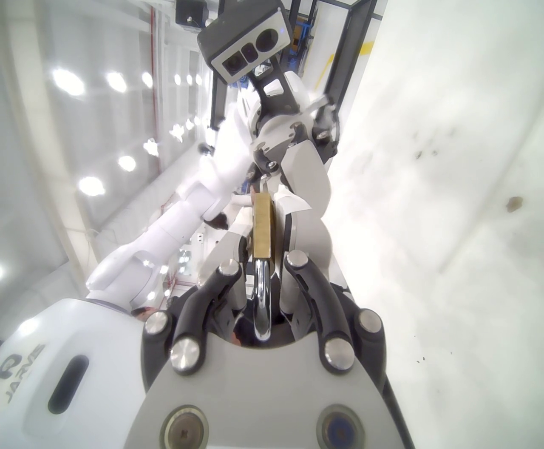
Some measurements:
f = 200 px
Of pixel 65,174 and pixel 451,72, the one sitting further away is pixel 65,174.
Pixel 120,106 is at a depth of 3.72 m.
Pixel 192,155 sits 5.85 m from the camera.
Depth-wise, of pixel 151,102 and pixel 100,199, the nearer is pixel 100,199.
Along the camera's viewing axis, pixel 456,99 is 0.22 m out.
